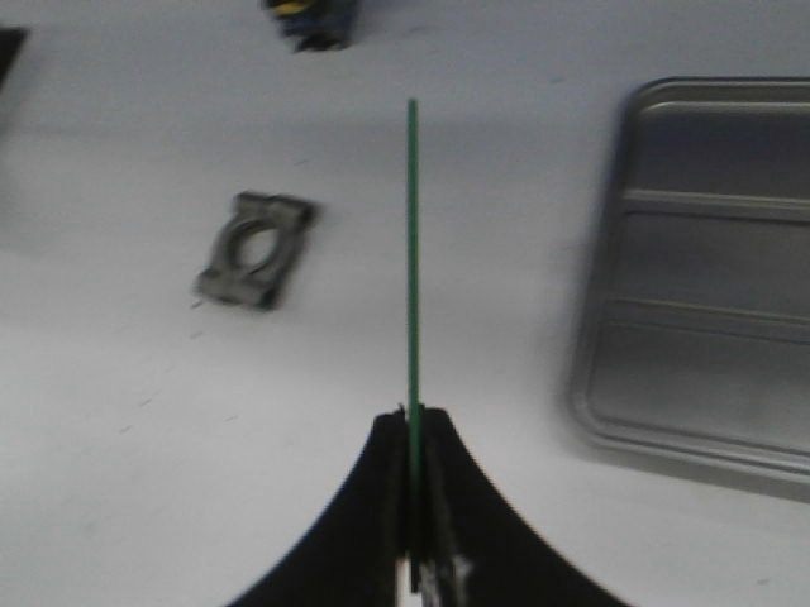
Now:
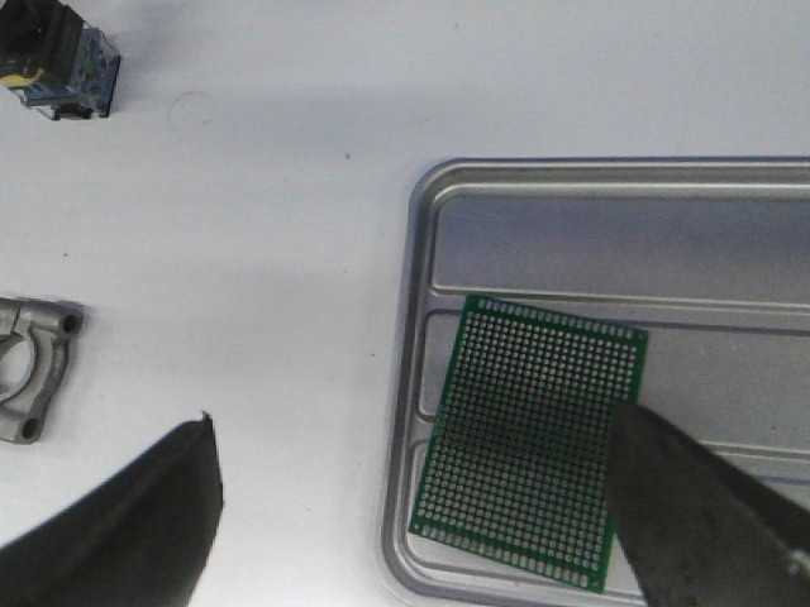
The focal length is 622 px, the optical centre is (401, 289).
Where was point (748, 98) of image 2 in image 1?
out of view
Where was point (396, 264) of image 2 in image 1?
[597, 172]
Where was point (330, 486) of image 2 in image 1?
[524, 354]
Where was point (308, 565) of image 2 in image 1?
[500, 416]
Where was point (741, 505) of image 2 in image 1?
on the gripper
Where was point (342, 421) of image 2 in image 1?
[537, 302]
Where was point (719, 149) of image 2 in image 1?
out of view
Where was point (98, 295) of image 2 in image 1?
[328, 192]
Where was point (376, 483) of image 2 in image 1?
[567, 355]
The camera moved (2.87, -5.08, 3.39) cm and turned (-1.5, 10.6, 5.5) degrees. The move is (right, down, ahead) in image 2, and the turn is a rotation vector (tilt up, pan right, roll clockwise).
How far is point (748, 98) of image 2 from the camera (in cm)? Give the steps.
Match in image 1: out of view, so can't triangulate
Depth ≈ 22.3 cm
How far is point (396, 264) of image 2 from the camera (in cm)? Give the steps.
Match in image 1: (597, 172)
Lens distortion: small
Without the rotation = (597, 172) rotated by (1.5, -10.6, -5.5) degrees = (465, 148)
Shift in y = 148 − 264 = -116 px
Pixels from centre = 148 − 289 = -141 px
Depth = (focal length × move down − pixels from centre × move ahead) ÷ shift = (622 × (-5.08) − (-141) × 3.39) ÷ (-116) = (-3159.76 − (-477.99)) ÷ (-116) = -2681.77 ÷ (-116) = 23.1 cm
